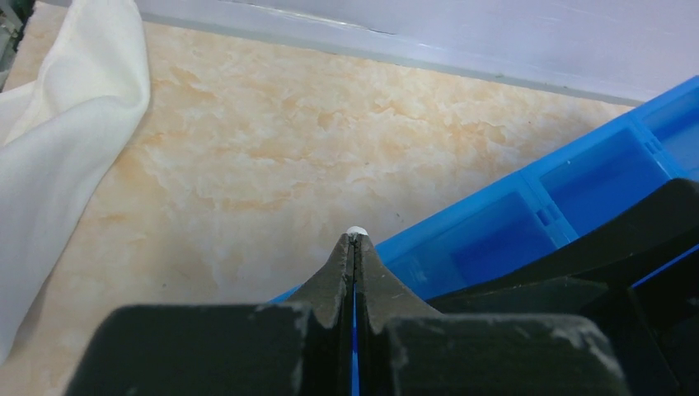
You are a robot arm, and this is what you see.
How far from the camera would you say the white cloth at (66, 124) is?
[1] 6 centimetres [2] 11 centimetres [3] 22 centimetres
3
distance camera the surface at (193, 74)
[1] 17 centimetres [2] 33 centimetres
2
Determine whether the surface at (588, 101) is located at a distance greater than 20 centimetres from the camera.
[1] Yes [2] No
1
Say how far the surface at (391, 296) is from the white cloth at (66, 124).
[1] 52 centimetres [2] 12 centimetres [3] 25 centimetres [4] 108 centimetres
3
